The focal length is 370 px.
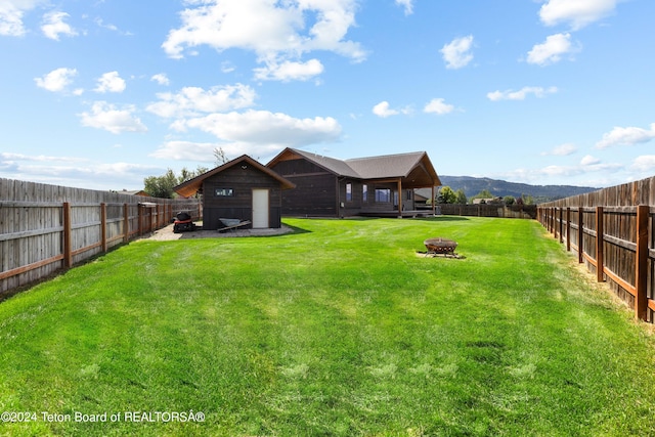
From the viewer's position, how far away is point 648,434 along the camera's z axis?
340cm

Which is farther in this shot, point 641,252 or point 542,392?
point 641,252

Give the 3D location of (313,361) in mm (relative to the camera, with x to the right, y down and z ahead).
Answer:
(-180, 1865, 4754)

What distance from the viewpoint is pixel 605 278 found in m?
7.61

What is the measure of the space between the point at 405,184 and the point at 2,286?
32.4 metres

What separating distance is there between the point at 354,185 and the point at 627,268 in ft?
83.9

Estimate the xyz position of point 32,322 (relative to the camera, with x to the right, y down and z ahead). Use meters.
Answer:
(-4.45, 1.57, 5.50)

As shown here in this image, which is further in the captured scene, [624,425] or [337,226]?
[337,226]

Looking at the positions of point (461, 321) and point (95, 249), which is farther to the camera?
point (95, 249)

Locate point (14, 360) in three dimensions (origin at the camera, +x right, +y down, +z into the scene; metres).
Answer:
(-3.83, 1.74, 4.47)

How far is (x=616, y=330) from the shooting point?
5.30 metres

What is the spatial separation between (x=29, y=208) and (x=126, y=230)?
6.86 m

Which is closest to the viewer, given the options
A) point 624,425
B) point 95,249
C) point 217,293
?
point 624,425

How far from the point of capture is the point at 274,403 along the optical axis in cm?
401

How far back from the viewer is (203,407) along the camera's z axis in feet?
12.9

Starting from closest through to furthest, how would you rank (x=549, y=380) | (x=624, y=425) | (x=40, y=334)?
1. (x=624, y=425)
2. (x=549, y=380)
3. (x=40, y=334)

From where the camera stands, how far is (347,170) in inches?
1259

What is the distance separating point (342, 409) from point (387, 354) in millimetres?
1188

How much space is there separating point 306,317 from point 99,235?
909cm

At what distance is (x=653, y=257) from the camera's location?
5.09 meters

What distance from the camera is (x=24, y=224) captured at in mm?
7570

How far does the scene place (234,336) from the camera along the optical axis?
17.5ft

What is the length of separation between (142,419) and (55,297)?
4348 millimetres
